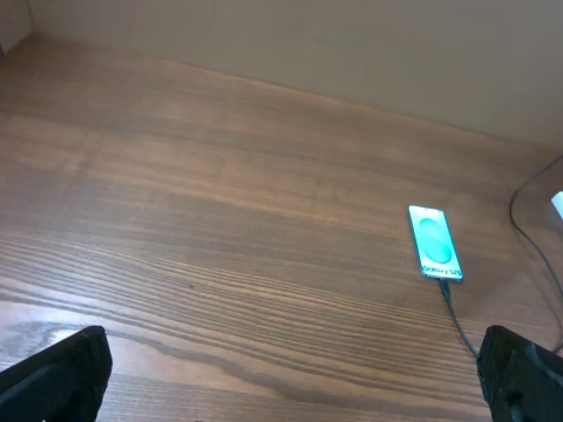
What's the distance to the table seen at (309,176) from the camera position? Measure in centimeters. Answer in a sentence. The table seen at (309,176) is at a depth of 68.0 cm.
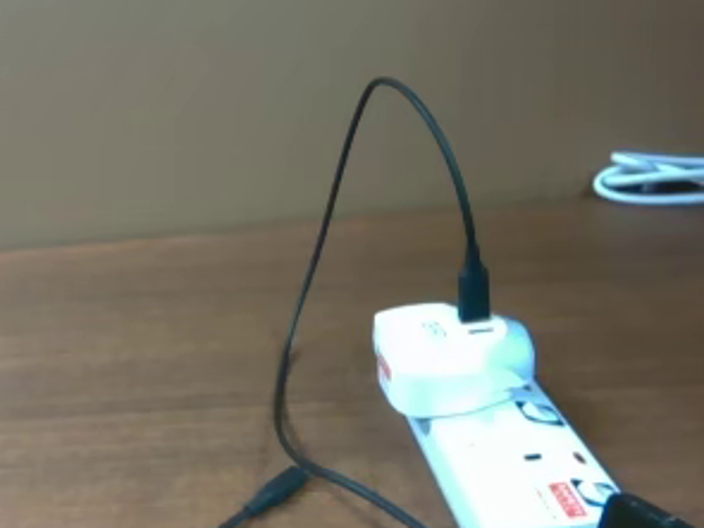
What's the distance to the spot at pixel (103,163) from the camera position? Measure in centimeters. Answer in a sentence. The spot at pixel (103,163) is at a depth of 59.1 cm.
